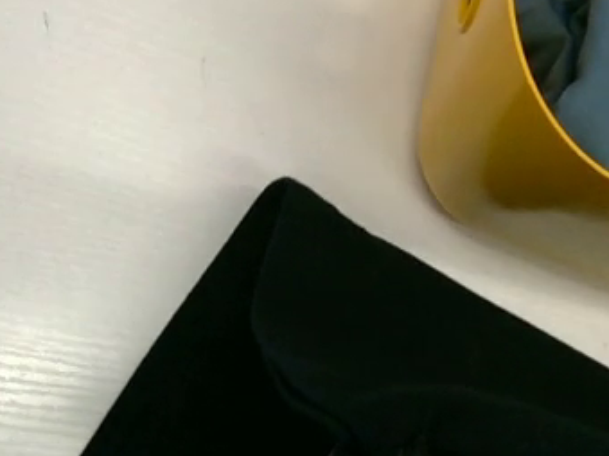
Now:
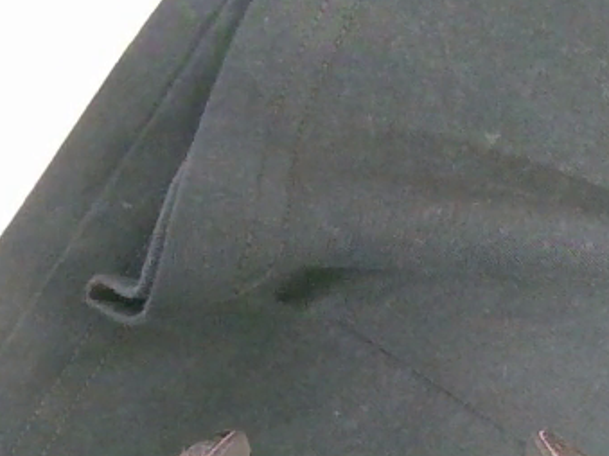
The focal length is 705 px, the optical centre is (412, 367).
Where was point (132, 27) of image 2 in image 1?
[128, 361]
